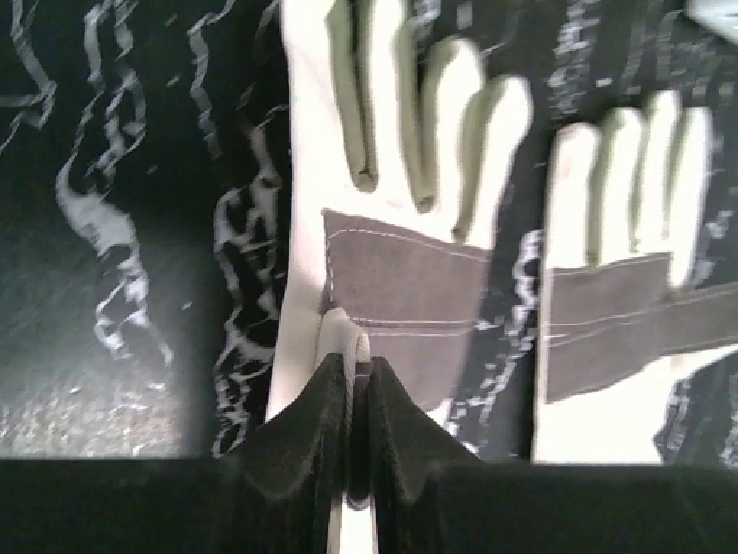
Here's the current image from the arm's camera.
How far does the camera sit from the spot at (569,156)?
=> 29.5 centimetres.
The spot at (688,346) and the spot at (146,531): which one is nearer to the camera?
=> The spot at (146,531).
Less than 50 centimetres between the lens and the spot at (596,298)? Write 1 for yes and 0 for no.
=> 1
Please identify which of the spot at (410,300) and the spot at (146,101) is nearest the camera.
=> The spot at (146,101).
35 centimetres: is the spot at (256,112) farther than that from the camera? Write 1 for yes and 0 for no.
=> 0
